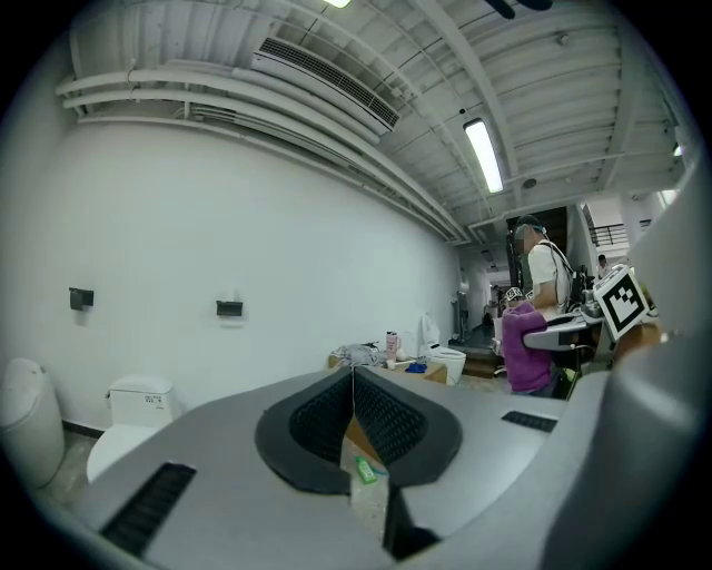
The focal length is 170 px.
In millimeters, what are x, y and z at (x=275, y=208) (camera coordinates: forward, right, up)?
(1214, -633, 641)

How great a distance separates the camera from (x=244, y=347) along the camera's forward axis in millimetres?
1007

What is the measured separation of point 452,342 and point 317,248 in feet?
10.98

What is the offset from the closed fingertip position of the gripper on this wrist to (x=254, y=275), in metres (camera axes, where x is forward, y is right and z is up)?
(0.984, -0.715, 0.141)

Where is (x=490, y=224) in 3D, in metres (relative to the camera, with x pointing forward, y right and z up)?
(2.692, 2.718, 1.269)

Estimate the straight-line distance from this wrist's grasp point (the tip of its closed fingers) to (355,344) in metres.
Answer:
1.57

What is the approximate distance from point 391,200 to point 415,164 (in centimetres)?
61.8

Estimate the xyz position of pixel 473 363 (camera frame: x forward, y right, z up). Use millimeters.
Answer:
(2471, 2129, -1348)

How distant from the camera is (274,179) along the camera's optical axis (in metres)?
1.21

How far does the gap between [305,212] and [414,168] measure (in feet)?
5.43

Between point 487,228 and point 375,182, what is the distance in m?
2.71

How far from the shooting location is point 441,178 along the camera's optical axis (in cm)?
204.0

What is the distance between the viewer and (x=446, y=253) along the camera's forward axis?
3.43 m

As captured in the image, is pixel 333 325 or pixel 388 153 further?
pixel 388 153

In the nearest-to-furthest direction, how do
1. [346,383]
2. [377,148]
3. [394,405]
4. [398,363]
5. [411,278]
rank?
[394,405] < [346,383] < [398,363] < [377,148] < [411,278]

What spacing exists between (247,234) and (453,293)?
3.88 meters

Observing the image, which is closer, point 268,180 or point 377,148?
point 268,180

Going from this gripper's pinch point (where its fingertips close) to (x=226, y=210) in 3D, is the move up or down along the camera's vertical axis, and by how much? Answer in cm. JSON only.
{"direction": "up", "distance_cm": 60.8}

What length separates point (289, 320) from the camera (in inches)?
48.55

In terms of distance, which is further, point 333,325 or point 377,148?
point 377,148

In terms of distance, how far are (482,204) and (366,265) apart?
2644mm

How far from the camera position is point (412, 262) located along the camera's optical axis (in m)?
2.40

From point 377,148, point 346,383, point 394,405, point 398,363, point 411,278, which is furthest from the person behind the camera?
point 411,278

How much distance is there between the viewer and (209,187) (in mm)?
888

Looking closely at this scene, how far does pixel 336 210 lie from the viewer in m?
1.60

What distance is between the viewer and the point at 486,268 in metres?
4.49

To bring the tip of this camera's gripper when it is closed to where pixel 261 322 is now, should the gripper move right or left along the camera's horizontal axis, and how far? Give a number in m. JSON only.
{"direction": "left", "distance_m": 0.663}
